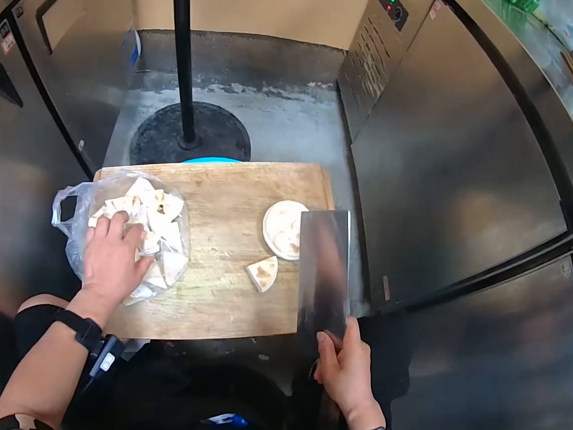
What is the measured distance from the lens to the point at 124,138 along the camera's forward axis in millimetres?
966

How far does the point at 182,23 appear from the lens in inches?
22.18

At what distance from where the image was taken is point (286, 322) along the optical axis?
515 mm

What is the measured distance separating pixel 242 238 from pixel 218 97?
798 millimetres

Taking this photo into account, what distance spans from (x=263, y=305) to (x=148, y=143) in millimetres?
739

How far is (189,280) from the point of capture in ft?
1.649

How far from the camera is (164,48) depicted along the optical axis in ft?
3.311

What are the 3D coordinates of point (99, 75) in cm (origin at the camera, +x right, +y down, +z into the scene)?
(-48.2, -37.7, 64.3)

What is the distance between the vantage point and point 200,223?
0.550 m

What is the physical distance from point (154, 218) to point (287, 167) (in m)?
0.289

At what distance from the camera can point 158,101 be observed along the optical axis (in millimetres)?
1088

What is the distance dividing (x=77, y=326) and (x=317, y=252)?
341 millimetres

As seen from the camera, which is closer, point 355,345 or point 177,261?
point 355,345

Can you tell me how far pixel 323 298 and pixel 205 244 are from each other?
22.8cm

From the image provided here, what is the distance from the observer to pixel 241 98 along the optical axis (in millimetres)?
1174

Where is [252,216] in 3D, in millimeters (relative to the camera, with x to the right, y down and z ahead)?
(-64, 2, 578)

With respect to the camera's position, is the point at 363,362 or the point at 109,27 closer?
the point at 363,362

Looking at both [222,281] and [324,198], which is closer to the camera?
[222,281]

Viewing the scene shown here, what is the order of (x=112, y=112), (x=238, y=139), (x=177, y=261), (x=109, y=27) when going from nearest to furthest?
(x=177, y=261), (x=109, y=27), (x=112, y=112), (x=238, y=139)

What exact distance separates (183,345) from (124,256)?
52.3cm

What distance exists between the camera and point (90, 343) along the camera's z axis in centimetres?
29.4

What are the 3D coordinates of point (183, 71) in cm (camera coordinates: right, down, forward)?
(-25.3, -36.8, 69.5)

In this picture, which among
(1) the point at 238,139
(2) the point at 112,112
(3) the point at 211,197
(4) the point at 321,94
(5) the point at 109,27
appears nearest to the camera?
(3) the point at 211,197
